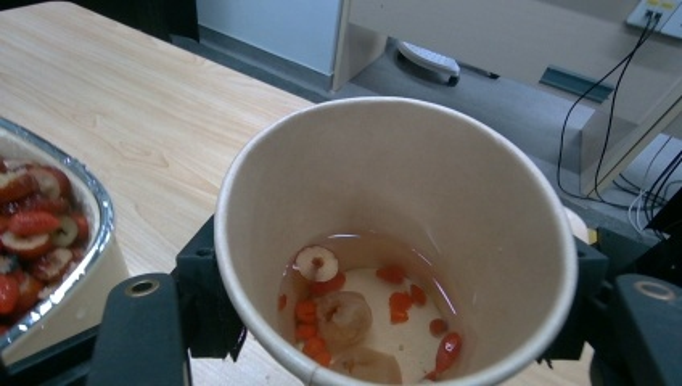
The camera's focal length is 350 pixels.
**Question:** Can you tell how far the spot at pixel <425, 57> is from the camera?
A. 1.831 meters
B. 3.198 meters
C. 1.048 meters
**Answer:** A

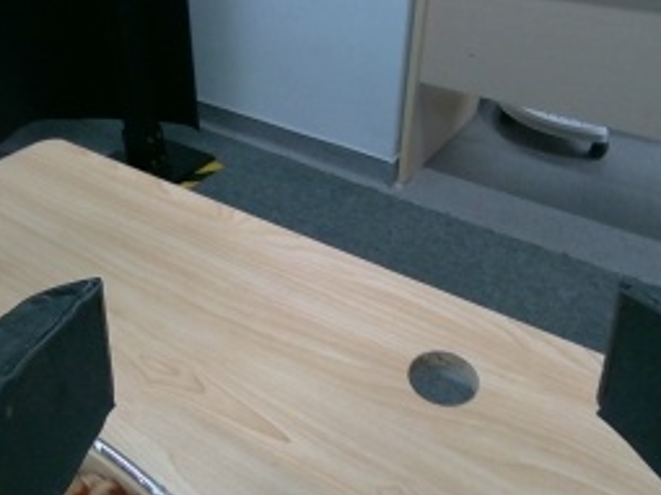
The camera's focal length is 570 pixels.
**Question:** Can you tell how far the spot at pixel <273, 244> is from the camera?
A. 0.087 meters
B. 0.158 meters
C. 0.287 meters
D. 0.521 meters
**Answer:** D

